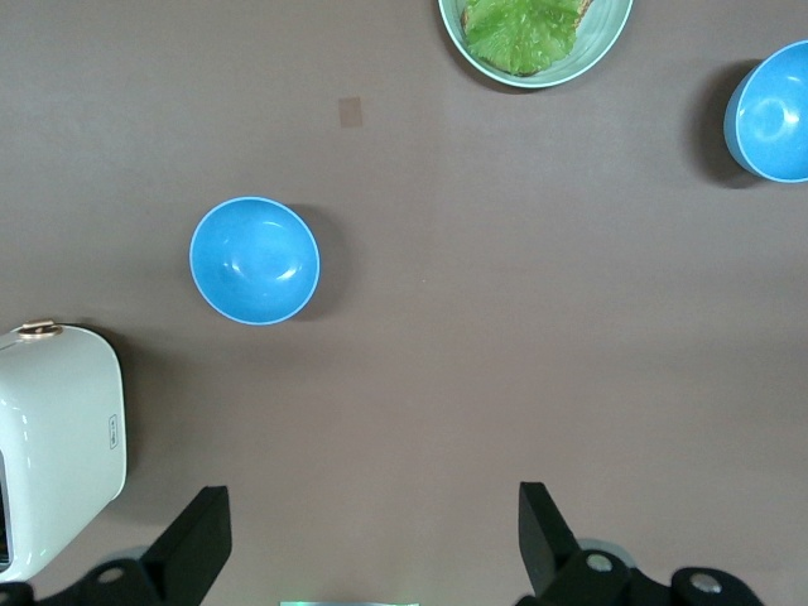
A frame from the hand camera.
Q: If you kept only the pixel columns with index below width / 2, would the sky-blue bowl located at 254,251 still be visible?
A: Yes.
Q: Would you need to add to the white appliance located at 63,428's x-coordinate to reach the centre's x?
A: Yes.
